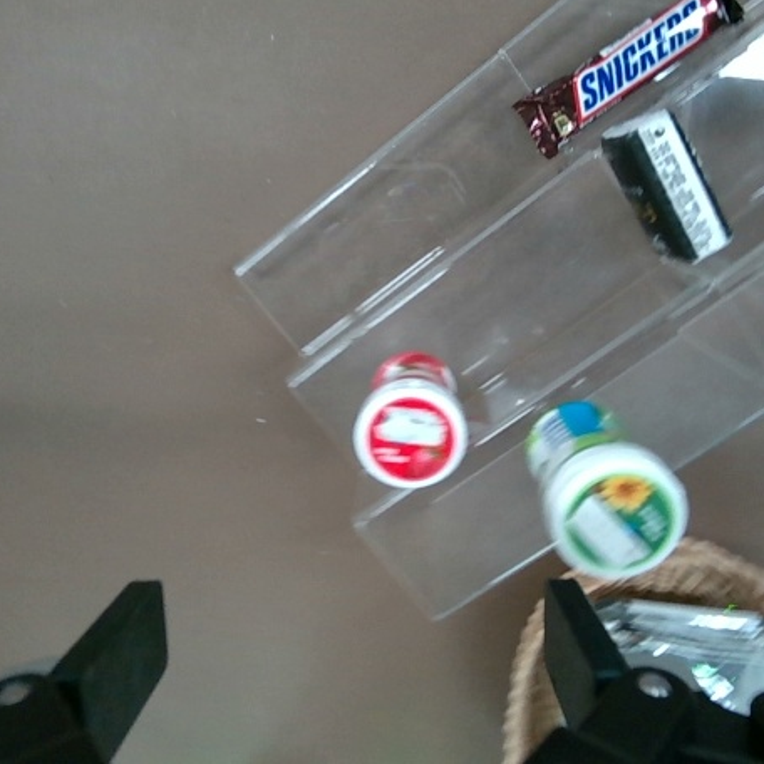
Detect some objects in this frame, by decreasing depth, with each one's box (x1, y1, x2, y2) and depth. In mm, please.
1. white bottle red label: [354, 352, 467, 488], 321 mm
2. chocolate bar: [601, 111, 730, 261], 311 mm
3. white rounded object: [541, 441, 689, 580], 261 mm

